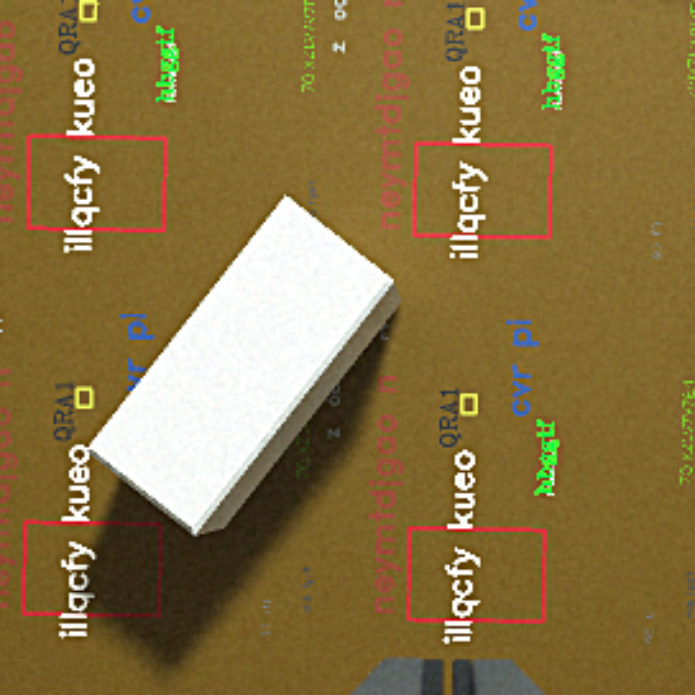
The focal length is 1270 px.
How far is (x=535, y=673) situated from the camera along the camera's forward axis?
0.881ft

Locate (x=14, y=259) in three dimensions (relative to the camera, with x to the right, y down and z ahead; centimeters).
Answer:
(-7.2, -1.8, 28.7)

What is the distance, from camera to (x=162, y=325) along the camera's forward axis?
0.283 meters

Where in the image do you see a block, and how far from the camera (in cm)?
(246,371), 24.7 cm

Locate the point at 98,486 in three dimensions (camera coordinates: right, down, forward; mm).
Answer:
(-54, 30, 281)

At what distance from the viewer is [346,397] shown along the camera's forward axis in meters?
0.278

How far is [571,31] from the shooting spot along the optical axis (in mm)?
281

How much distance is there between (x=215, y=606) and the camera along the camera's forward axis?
27.6 cm

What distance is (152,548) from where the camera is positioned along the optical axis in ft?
0.913

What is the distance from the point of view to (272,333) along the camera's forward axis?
0.247m

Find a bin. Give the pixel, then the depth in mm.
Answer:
(530,458), 273 mm

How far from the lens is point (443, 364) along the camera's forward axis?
0.908ft
